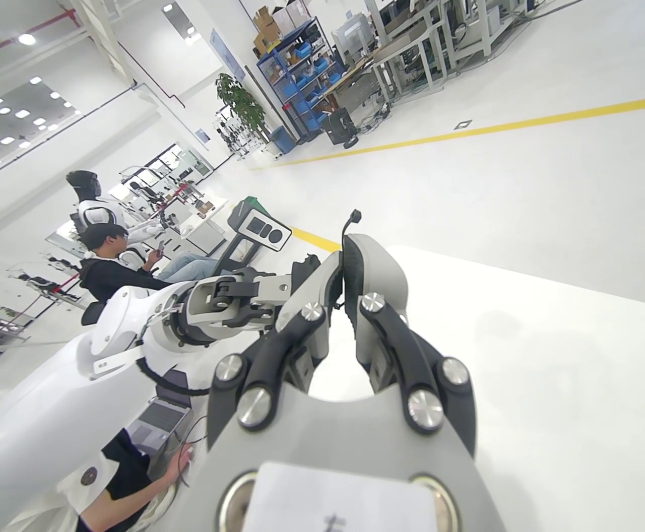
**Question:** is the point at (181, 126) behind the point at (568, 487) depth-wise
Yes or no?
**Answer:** Yes.

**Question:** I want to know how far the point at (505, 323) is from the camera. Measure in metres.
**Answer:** 0.34

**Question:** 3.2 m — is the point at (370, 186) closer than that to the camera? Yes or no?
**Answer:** Yes.

